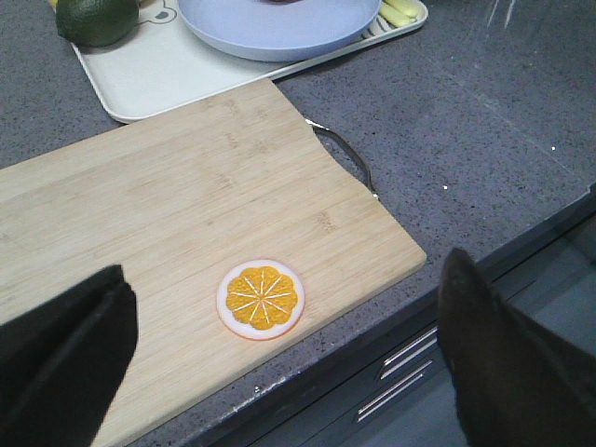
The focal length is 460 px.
With axes x right, y down, z forward, give the vector in metres that goes from the camera to the orange slice.

(-0.025, 0.061, 0.307)

